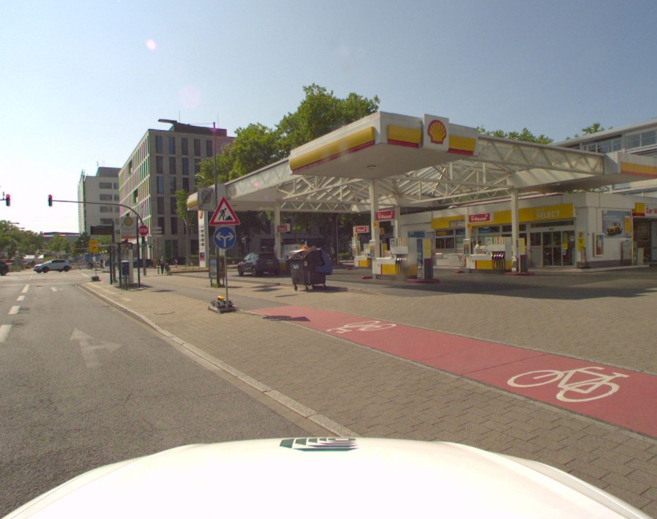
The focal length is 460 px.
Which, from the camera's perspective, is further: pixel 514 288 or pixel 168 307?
pixel 514 288

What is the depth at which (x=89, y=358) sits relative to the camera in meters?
7.30

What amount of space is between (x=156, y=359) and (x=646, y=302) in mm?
11230

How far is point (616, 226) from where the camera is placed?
28.1 meters

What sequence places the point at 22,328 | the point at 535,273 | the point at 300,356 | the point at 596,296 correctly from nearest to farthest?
the point at 300,356, the point at 22,328, the point at 596,296, the point at 535,273

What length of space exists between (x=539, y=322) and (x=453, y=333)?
1838 mm

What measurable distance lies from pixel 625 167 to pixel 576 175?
225 cm

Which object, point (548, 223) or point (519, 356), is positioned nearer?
point (519, 356)

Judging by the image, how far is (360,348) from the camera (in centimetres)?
726

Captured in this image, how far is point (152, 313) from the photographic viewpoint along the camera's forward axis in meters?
12.6

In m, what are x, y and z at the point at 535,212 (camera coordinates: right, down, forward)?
(12.46, -2.85, 28.79)

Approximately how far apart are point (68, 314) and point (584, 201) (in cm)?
2581

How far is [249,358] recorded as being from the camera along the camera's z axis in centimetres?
706

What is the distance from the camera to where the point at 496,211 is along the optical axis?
31.2m

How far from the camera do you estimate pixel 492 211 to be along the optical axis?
103 ft

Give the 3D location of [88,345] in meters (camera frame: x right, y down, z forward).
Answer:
(-4.43, 1.56, 8.35)

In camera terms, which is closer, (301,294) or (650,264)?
(301,294)

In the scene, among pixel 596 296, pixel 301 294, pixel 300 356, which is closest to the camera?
pixel 300 356

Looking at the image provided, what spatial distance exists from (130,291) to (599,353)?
1954 cm

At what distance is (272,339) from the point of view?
8348 mm

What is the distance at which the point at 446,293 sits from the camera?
15.0 metres

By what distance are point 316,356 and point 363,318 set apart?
10.8 ft

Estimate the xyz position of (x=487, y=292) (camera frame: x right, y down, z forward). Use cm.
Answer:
(487, 102, 1460)
